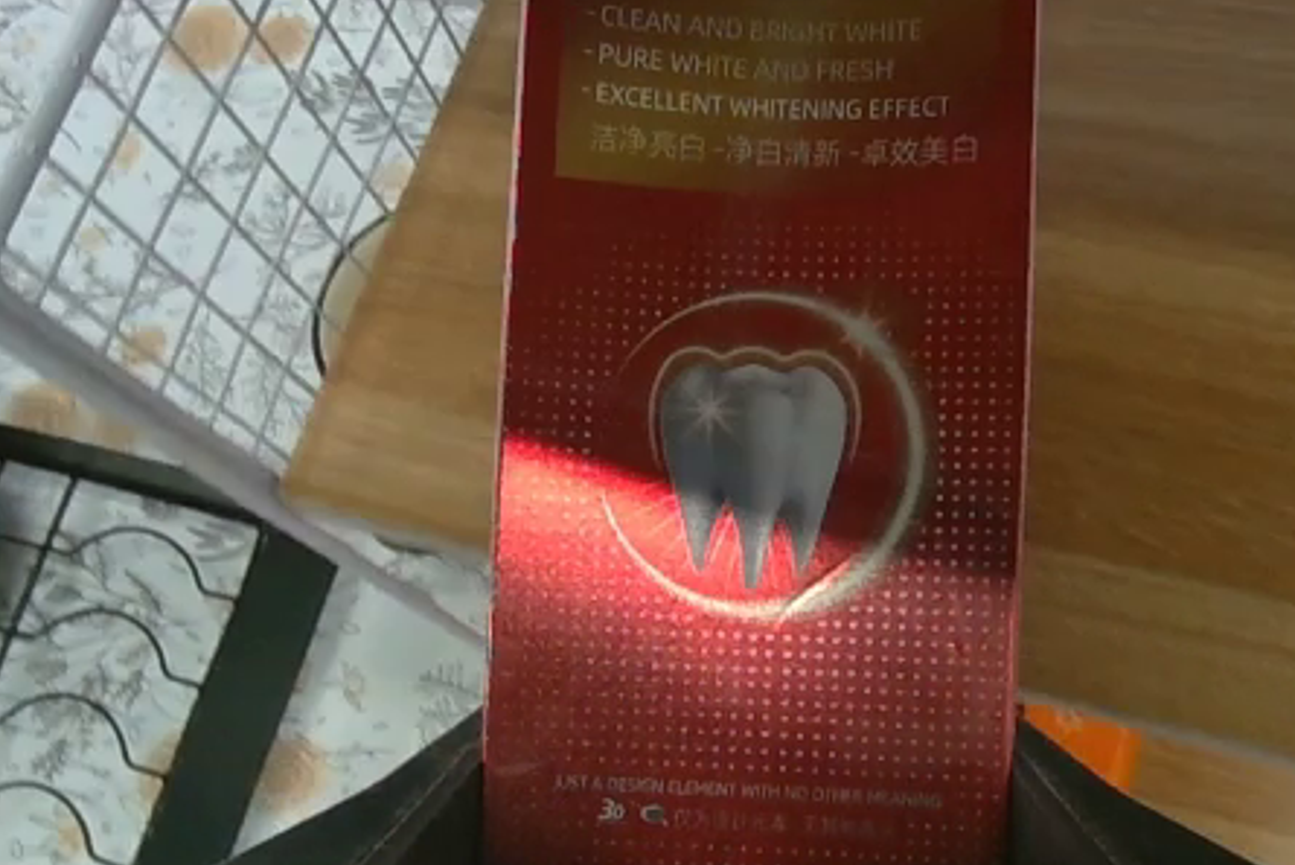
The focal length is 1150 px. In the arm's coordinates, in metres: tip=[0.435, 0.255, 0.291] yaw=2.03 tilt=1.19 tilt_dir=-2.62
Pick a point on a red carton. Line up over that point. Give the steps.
Red carton: pixel (752, 709)
Where the gripper would land: (746, 725)
Error right in the image ≈ 0.005 m
Error up in the image ≈ -0.005 m
Image right, in the arm's axes = (cos(yaw), sin(yaw)) = (cos(2.03), sin(2.03)) = (-0.443, 0.896)
Image up, in the arm's axes = (-sin(yaw), cos(yaw)) = (-0.896, -0.443)
Move = error right * image right + error up * image up = 0.005 * (-0.443, 0.896) + (-0.005) * (-0.896, -0.443) = (0.002, 0.007) m
Goal = tip + move = (0.435, 0.255) + (0.002, 0.007) = (0.437, 0.262) m
Length of the move = sqrt(0.002^2 + 0.007^2) = 0.007 m
Lined up before moving (within 0.02 m)? 0.007 < 0.02, so yes
